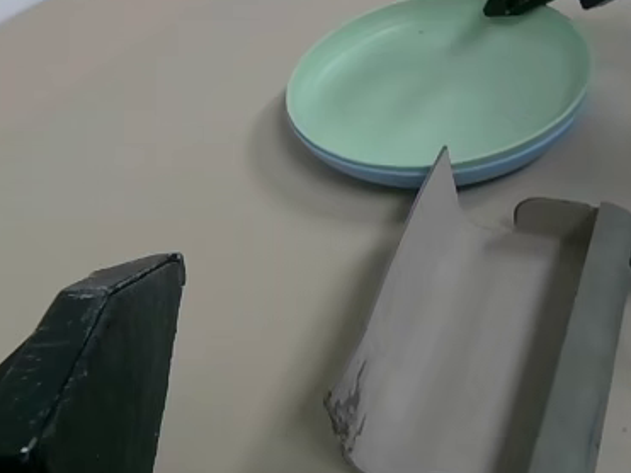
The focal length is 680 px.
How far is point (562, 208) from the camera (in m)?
0.335
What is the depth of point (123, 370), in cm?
7.6
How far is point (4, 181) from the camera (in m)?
0.441
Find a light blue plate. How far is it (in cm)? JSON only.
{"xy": [375, 167], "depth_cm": 37.2}
